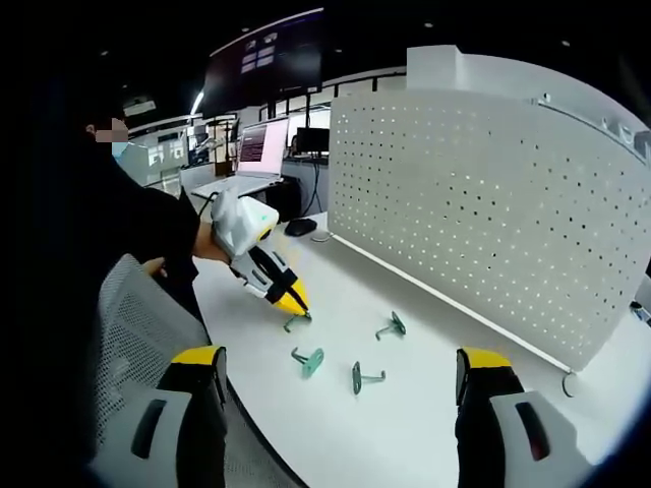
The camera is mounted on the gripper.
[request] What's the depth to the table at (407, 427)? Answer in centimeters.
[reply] 17.2 cm
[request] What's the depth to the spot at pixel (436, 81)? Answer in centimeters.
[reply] 184.1 cm
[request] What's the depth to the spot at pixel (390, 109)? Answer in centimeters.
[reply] 33.3 cm
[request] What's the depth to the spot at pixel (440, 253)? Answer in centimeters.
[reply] 35.4 cm
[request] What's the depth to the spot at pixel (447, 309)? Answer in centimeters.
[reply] 34.8 cm
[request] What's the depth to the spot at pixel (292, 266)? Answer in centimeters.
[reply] 46.1 cm
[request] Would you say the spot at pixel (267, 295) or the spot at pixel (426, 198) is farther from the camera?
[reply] the spot at pixel (426, 198)
